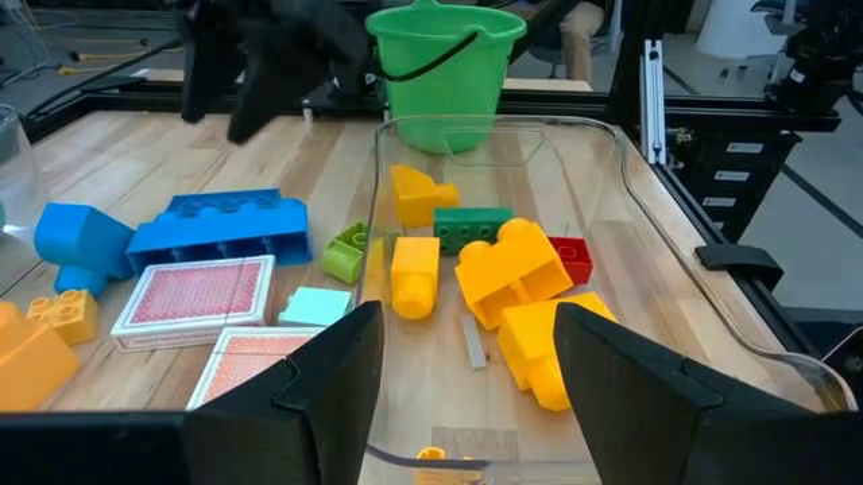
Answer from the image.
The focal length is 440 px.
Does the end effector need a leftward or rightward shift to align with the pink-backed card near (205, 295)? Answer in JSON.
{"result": "left"}
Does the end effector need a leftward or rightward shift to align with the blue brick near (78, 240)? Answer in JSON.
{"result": "left"}
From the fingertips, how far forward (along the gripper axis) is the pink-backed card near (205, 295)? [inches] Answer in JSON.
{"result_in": 6.6}
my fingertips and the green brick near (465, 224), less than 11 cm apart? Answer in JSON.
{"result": false}
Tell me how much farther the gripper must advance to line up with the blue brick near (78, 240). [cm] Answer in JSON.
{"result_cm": 17.3}
